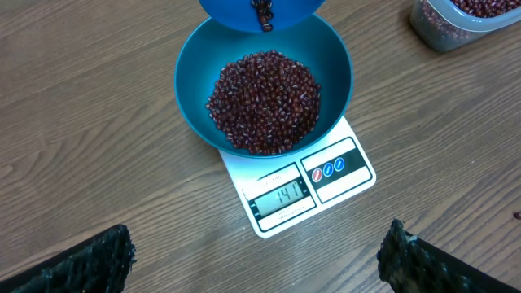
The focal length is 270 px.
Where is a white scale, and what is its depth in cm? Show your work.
Pixel: (290, 186)
Opposite edges: (239, 196), (359, 143)
Size in pixels = √((359 − 239)² + (196 − 143)²) = 131 px
True size ≈ 15.1 cm
Distance from the camera = focal length × true size ÷ size in pixels = 270 × 15.1 ÷ 131 = 31.1 cm
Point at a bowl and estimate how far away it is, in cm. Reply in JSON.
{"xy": [310, 43], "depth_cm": 29.0}
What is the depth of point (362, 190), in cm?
30.0
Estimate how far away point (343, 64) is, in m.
0.256
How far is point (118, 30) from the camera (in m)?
0.392
